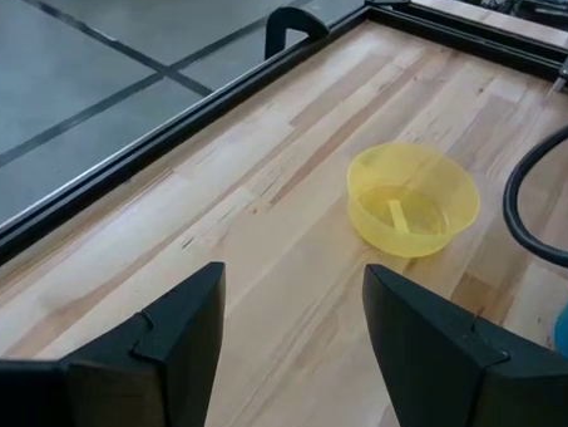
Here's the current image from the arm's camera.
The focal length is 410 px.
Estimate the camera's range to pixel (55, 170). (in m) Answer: 1.627
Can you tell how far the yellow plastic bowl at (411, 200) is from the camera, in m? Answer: 0.418
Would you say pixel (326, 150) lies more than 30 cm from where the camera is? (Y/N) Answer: Y
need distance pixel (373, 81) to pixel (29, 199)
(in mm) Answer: 1471
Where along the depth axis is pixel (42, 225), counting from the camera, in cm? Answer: 36.7
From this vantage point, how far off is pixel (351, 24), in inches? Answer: 26.0
